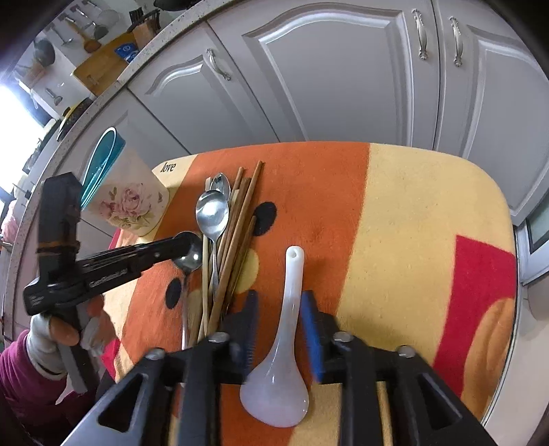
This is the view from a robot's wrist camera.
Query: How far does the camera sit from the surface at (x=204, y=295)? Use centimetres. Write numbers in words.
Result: Eighteen centimetres
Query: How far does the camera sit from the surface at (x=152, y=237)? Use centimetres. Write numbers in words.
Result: Twenty-seven centimetres
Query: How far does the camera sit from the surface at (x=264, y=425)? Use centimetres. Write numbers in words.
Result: Twelve centimetres
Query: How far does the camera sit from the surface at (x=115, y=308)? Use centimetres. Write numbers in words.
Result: Twenty-five centimetres
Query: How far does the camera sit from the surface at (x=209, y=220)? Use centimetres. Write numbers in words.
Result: Twenty centimetres
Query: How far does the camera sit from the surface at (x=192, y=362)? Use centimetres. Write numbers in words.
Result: Six centimetres
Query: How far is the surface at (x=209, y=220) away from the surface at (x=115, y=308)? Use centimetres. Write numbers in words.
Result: Twenty-three centimetres
